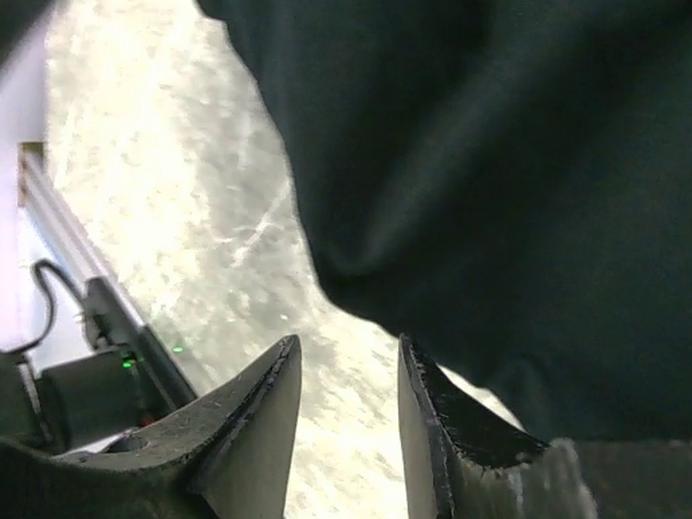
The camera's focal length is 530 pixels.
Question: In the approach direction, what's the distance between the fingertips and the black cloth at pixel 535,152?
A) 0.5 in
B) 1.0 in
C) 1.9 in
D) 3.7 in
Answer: C

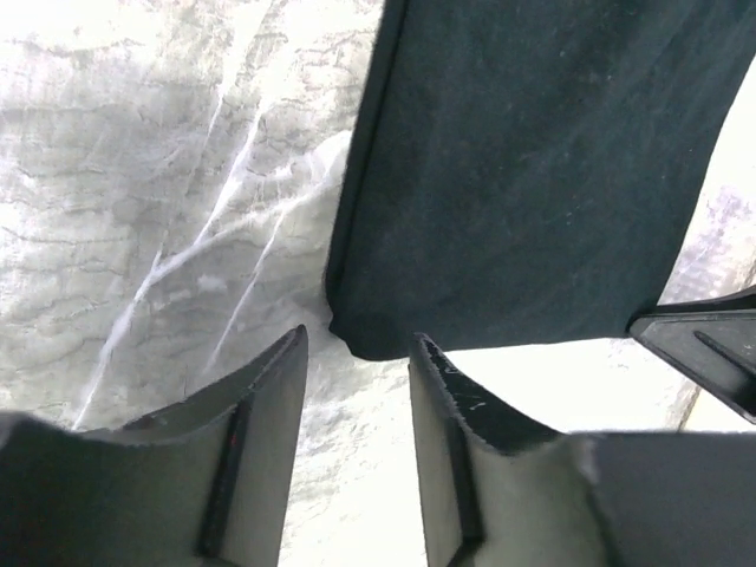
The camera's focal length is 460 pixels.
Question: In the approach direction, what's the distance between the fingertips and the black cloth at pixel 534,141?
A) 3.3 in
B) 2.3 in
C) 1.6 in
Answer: A

